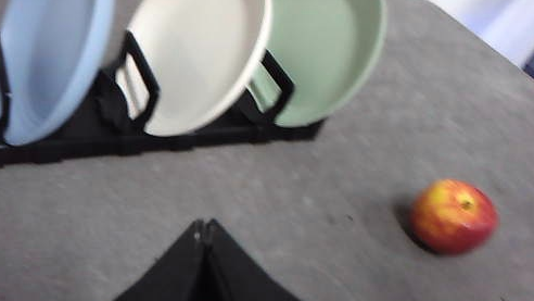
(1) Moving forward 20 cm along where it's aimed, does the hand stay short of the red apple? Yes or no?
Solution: yes
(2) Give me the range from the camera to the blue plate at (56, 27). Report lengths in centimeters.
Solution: 45.6 cm
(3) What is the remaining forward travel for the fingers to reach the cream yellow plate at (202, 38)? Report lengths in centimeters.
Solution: 40.1 cm
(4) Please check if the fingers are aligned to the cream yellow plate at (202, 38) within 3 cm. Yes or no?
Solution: yes
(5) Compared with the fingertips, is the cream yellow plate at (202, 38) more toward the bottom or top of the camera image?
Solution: top
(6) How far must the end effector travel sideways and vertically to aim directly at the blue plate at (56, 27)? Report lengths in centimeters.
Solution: 13.6 cm left / 0.6 cm up
